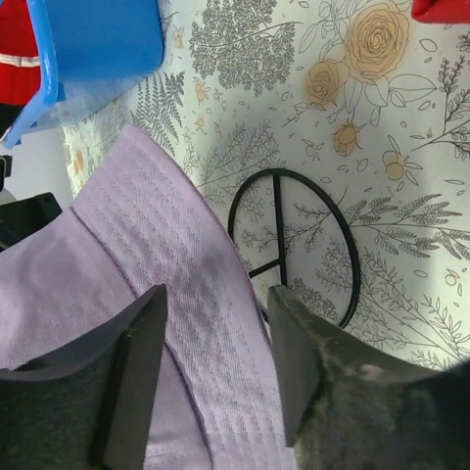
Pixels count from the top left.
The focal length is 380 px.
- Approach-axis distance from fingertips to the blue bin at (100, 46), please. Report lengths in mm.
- 260 mm
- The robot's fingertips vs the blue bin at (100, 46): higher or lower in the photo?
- lower
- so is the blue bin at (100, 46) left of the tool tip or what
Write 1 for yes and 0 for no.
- 1
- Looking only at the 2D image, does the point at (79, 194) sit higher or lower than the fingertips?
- higher
